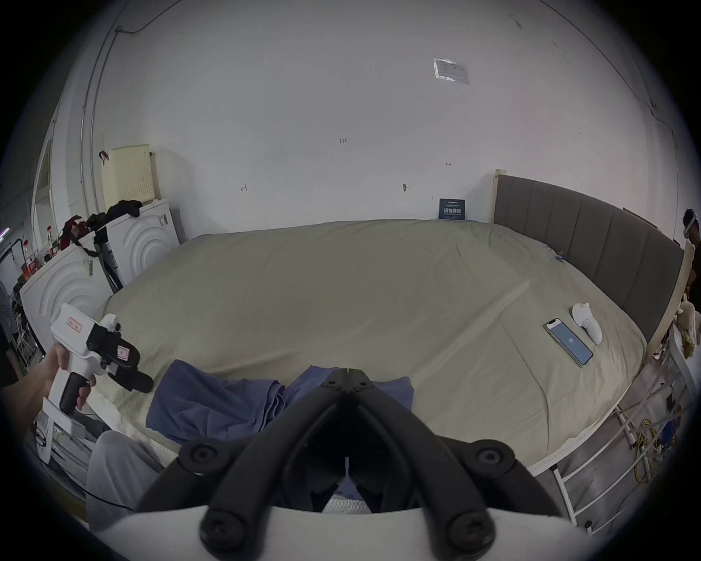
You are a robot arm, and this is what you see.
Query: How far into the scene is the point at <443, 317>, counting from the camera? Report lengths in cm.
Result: That's 39.7 cm.
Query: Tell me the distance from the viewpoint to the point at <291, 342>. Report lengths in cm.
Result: Estimated at 36.3 cm.
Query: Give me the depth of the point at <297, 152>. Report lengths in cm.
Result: I'd estimate 100.4 cm.
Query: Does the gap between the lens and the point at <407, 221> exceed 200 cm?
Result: nope
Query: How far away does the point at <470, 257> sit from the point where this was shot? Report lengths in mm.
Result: About 617 mm.
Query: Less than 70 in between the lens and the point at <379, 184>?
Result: yep
